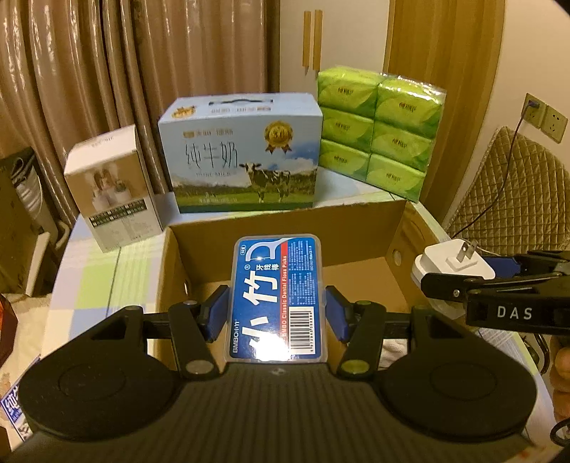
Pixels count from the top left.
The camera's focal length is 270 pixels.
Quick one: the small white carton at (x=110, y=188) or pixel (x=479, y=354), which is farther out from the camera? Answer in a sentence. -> Looking at pixel (x=479, y=354) and the small white carton at (x=110, y=188), the one further back is the small white carton at (x=110, y=188).
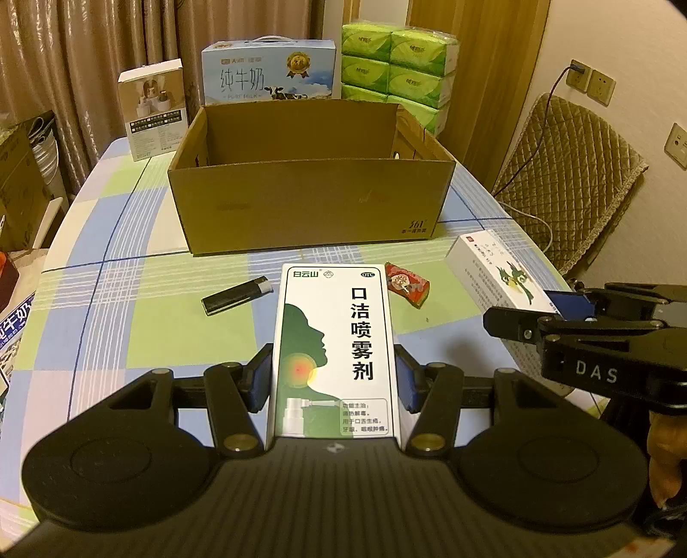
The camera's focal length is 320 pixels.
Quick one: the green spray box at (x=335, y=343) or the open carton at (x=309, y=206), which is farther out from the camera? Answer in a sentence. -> Looking at the open carton at (x=309, y=206) and the green spray box at (x=335, y=343), the one further back is the open carton.
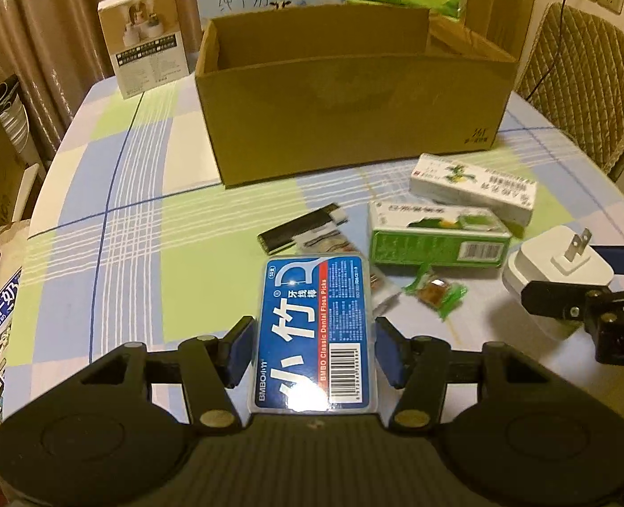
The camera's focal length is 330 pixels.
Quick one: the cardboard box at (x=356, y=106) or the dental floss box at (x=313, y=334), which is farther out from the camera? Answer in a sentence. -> Looking at the dental floss box at (x=313, y=334) and the cardboard box at (x=356, y=106), the one further back is the cardboard box.
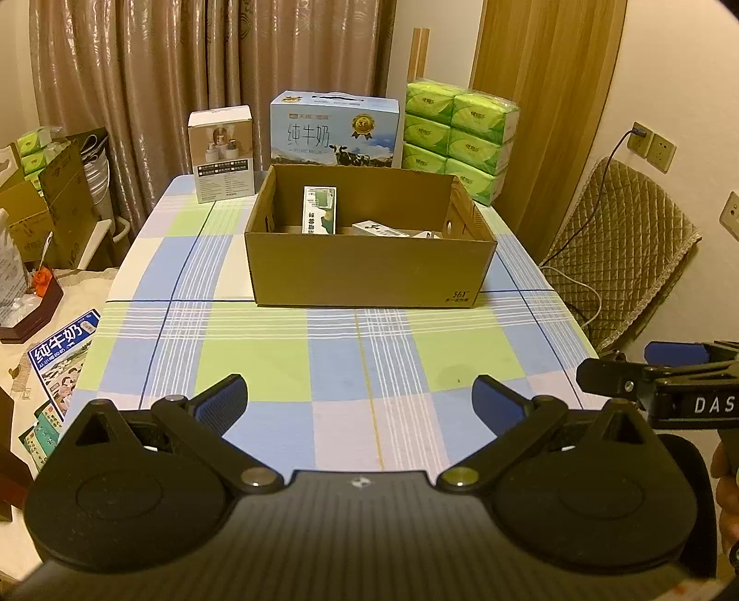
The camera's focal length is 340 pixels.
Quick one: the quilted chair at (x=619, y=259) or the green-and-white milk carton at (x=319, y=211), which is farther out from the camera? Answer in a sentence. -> Looking at the green-and-white milk carton at (x=319, y=211) and the quilted chair at (x=619, y=259), the one further back is the quilted chair.
